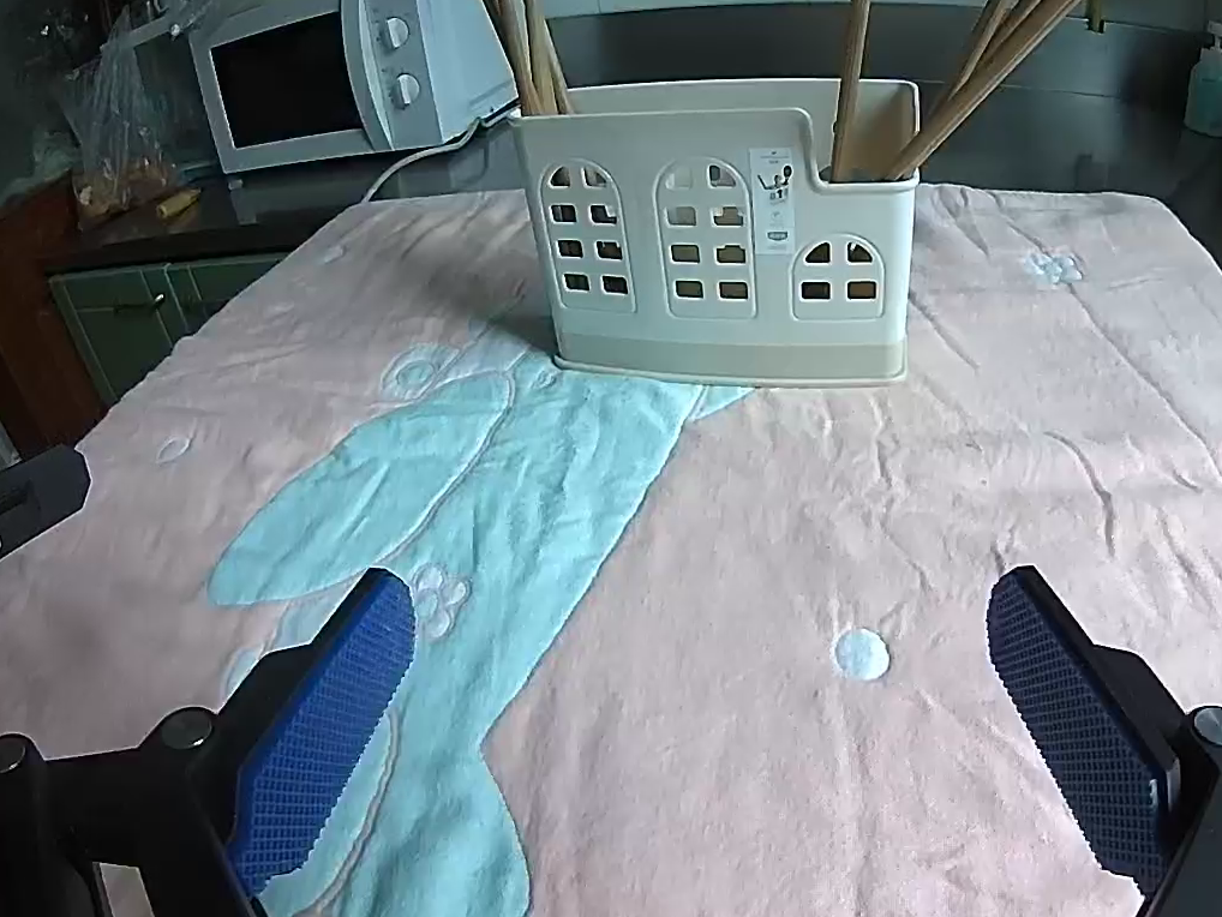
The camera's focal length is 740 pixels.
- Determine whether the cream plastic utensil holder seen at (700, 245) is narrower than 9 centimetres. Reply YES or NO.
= NO
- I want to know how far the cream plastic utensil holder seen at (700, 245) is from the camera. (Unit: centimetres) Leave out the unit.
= 34.9
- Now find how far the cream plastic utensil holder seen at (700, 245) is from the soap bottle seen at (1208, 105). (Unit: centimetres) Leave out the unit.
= 89.8
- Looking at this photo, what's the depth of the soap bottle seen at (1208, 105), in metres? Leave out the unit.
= 0.798
